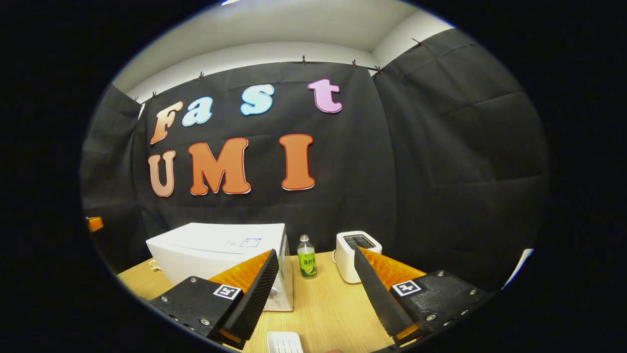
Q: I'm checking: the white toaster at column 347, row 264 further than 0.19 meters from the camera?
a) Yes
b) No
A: a
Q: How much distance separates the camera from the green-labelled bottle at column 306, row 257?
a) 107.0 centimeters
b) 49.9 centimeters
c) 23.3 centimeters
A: b
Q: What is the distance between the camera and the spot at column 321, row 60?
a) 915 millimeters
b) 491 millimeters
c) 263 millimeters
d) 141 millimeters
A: a
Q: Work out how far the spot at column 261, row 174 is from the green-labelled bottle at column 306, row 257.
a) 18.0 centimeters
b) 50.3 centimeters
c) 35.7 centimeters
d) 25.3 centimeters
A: b
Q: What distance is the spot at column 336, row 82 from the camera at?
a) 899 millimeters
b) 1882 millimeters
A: a
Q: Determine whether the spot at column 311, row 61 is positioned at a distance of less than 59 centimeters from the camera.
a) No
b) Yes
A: a
